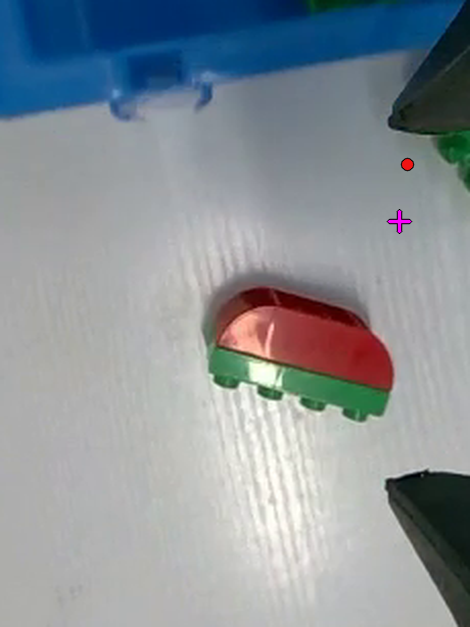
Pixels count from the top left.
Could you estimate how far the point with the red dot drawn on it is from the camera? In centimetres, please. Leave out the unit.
29.0

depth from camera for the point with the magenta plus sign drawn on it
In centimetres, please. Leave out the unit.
29.5

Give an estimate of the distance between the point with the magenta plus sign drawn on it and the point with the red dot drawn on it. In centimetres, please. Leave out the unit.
2.1

